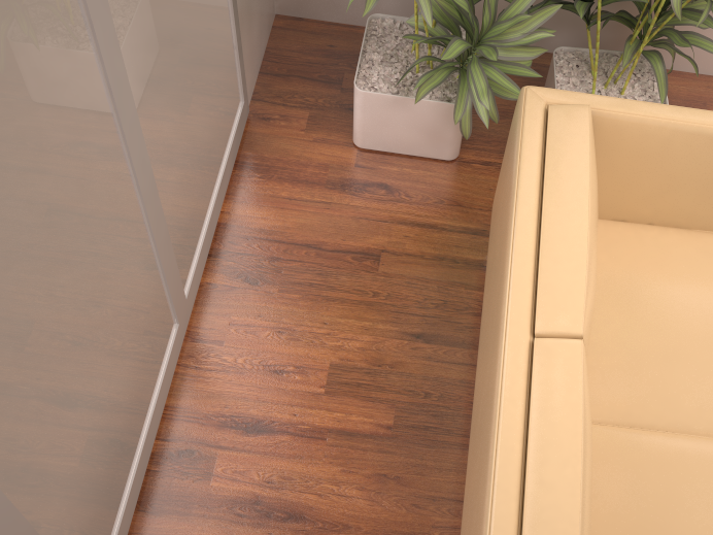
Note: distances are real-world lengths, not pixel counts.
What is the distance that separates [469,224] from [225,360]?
1.06 meters

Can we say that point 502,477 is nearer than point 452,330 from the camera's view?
Yes

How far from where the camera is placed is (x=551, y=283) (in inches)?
90.8

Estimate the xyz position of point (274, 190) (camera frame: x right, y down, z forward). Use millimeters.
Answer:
(-309, -290, 3532)

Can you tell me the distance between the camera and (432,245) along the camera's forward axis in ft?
11.1

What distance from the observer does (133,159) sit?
2399mm

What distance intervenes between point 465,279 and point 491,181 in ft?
1.59

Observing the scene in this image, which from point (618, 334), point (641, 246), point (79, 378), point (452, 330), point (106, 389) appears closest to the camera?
point (79, 378)

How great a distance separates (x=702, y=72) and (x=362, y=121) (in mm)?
1558

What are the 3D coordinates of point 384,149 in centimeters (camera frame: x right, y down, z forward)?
(11, -46, 364)

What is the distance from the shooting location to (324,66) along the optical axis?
3.92 m

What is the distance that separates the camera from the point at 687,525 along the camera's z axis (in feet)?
7.70

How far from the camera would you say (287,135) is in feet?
12.1

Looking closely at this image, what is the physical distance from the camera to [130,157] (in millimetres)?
2380

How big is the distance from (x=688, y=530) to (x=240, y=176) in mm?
2090

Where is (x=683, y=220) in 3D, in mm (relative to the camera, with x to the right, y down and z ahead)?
(1068, -156, 2941)

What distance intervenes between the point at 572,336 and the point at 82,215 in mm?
1188

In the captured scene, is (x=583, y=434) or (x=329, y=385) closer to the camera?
(x=583, y=434)

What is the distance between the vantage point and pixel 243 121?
144 inches

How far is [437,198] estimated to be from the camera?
353 cm

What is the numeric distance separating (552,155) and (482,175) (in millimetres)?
1037

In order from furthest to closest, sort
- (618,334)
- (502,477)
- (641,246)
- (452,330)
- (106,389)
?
(452,330)
(641,246)
(618,334)
(106,389)
(502,477)

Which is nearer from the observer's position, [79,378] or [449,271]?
[79,378]
